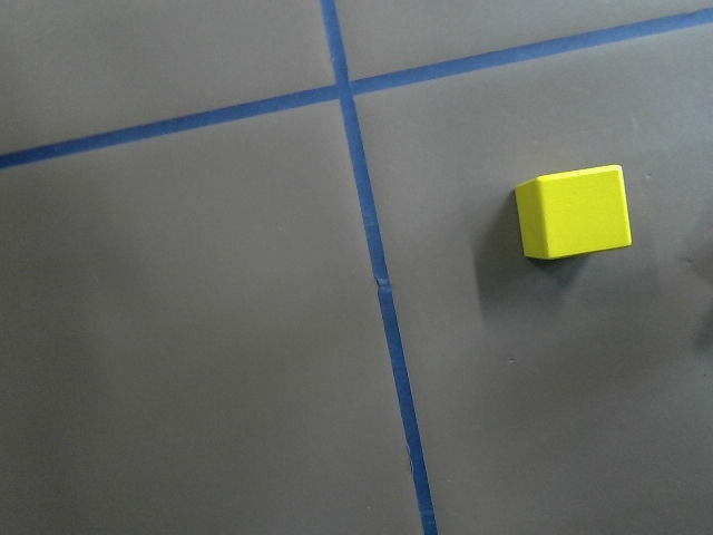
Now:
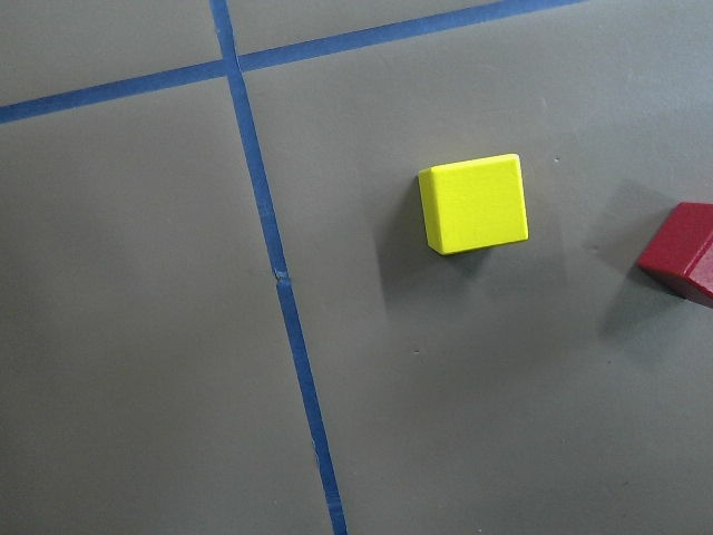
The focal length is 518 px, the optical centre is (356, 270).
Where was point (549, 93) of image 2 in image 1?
[640, 113]
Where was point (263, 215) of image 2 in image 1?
[367, 226]
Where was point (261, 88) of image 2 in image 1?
[370, 110]
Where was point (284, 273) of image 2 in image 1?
[385, 280]
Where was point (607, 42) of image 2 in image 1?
[694, 67]
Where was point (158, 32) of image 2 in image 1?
[280, 61]
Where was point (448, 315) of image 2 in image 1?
[543, 325]
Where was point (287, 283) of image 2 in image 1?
[388, 290]
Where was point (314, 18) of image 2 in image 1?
[420, 47]
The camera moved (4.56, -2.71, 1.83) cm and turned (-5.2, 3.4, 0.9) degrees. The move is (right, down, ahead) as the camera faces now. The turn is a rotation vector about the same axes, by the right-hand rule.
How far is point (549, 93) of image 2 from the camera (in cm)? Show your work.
Match in image 1: (640, 113)
Lens distortion: small
Corrected for the turn = (640, 113) rotated by (5.2, -3.4, -0.9) degrees = (607, 61)
Disparity in x = 607 - 549 = 58 px
Pixels from centre = 607 - 356 = 251 px
Depth = (focal length * move right - pixels from centre * move ahead) / disparity = (518 * 4.56 - 251 * 1.83) / 58 = (2362.08 - 459.33) / 58 = 1902.75 / 58 = 32.8 cm
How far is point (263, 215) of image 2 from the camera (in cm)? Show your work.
Match in image 1: (367, 226)
Lens distortion: small
Corrected for the turn = (367, 226) rotated by (5.2, -3.4, -0.9) degrees = (335, 178)
Disparity in x = 335 - 263 = 72 px
Pixels from centre = 335 - 356 = -21 px
Depth = (focal length * move right - pixels from centre * move ahead) / disparity = (518 * 4.56 - (-21) * 1.83) / 72 = (2362.08 - (-38.43)) / 72 = 2400.51 / 72 = 33.3 cm
